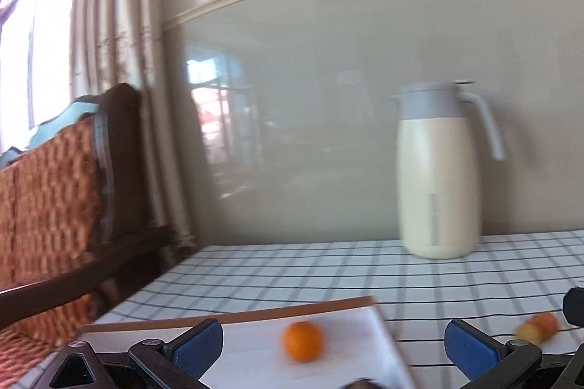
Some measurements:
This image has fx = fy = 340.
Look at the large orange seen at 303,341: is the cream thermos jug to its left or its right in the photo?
right

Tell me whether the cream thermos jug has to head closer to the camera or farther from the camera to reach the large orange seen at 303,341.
closer

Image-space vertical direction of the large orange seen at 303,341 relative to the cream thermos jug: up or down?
down

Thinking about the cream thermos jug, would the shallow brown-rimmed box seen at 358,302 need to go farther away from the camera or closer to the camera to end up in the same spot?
farther

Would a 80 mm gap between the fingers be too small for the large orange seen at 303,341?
no

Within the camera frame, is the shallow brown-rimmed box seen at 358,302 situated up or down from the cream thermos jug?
down

